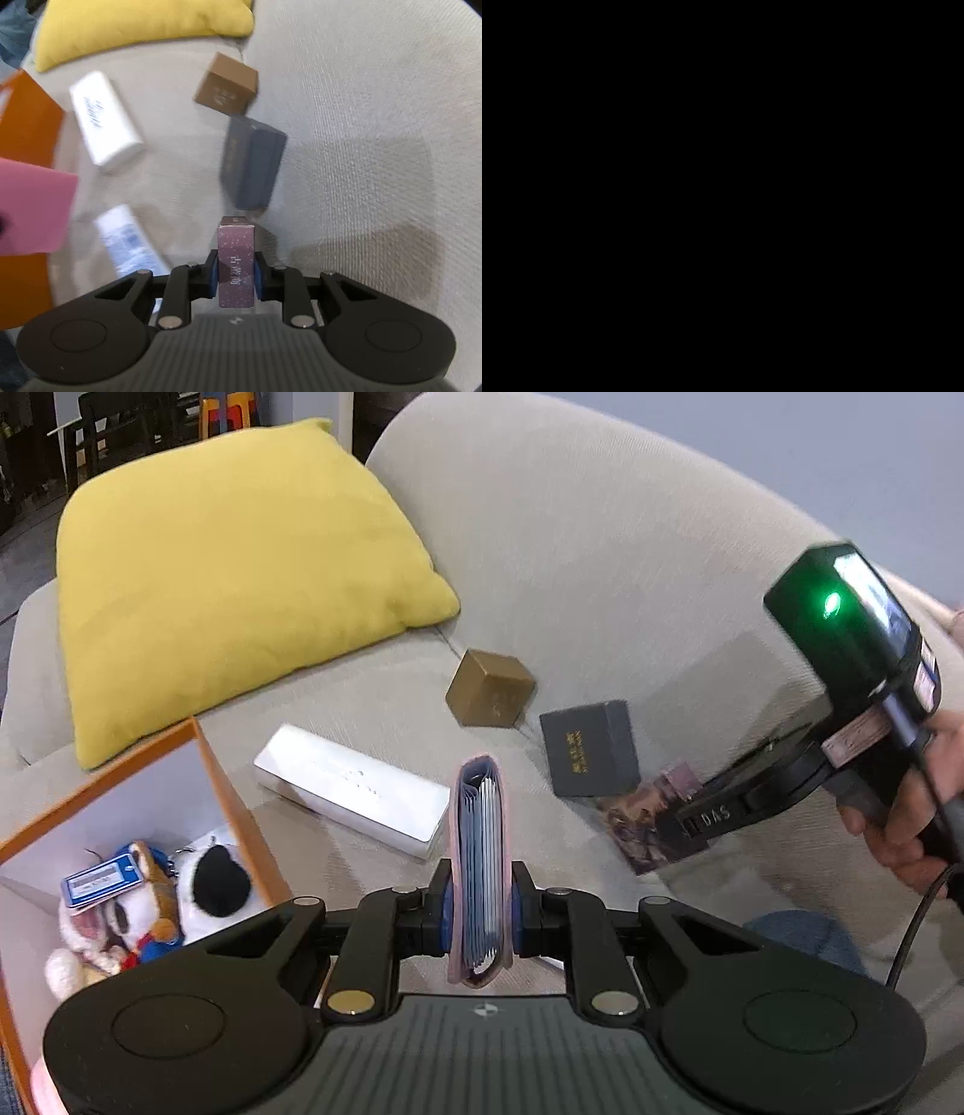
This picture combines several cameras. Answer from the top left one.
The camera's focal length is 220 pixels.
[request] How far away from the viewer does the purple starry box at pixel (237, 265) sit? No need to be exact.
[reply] roughly 12 cm
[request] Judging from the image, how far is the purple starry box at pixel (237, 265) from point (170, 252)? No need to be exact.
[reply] roughly 12 cm
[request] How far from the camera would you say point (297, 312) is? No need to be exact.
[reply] roughly 6 cm
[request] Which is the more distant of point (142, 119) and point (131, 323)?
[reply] point (142, 119)
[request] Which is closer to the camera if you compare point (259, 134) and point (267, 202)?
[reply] point (259, 134)
